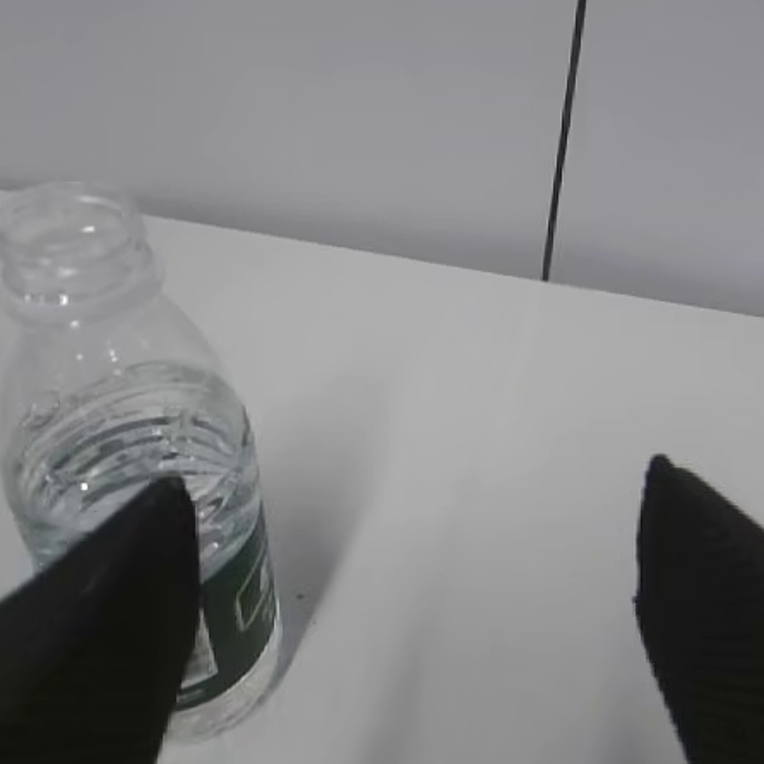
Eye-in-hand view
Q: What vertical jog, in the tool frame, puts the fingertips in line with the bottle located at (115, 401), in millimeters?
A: It's 22 millimeters down in the gripper's frame.
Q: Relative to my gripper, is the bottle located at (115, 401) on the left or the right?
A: Looks like left.
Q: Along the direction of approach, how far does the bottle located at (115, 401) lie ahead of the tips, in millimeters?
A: About 79 millimeters along the axis.
